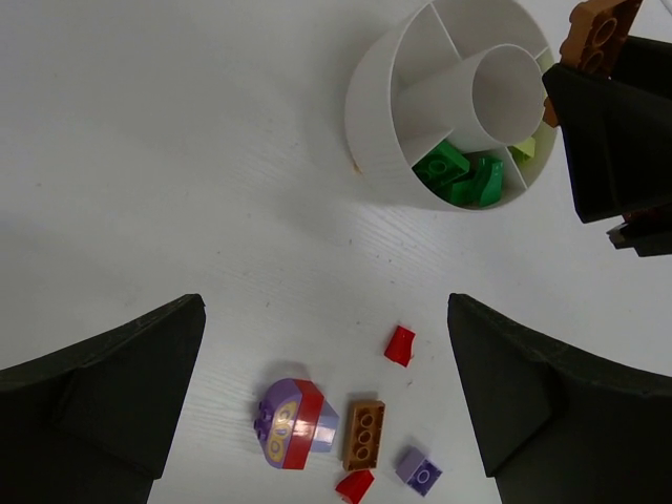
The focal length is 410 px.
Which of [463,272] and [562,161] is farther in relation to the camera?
[562,161]

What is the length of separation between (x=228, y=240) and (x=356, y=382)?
0.174 metres

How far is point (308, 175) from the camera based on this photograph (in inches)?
13.20

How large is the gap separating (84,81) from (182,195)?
0.094m

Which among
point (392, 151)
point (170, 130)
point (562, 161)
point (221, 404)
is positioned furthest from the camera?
point (562, 161)

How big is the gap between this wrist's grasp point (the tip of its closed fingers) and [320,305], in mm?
207

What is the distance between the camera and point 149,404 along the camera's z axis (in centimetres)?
10.9

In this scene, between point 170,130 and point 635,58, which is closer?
point 635,58

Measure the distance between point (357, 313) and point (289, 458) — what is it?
131 mm

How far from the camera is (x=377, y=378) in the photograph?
0.386 m

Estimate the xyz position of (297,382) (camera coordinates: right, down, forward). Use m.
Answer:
(-0.035, 0.105, 0.346)

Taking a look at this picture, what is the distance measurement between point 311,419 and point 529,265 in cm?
28.2

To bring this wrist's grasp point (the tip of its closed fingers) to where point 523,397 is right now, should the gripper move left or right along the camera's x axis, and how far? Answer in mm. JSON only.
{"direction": "right", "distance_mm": 46}

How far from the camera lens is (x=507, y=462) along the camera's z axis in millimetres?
98

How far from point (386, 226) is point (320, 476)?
23.7cm

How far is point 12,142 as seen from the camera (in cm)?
25.8

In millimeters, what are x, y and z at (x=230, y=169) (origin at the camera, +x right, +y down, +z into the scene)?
(-82, -67, 312)

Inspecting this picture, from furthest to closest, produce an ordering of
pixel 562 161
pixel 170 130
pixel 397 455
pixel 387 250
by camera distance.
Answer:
1. pixel 562 161
2. pixel 397 455
3. pixel 387 250
4. pixel 170 130

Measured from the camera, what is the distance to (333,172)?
1.127ft

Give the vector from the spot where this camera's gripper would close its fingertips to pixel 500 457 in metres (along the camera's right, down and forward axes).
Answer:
(0.047, 0.034, -0.047)

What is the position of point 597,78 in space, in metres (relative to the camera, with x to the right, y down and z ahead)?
(0.119, -0.083, 0.187)

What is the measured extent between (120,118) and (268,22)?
0.130 m

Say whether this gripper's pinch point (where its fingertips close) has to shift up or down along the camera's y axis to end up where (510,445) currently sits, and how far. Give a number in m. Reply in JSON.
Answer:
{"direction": "down", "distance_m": 0.028}

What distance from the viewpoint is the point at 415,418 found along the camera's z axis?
40.9 cm

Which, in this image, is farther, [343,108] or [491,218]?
[491,218]

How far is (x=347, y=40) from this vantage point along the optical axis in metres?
0.333

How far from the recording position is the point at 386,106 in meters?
0.256
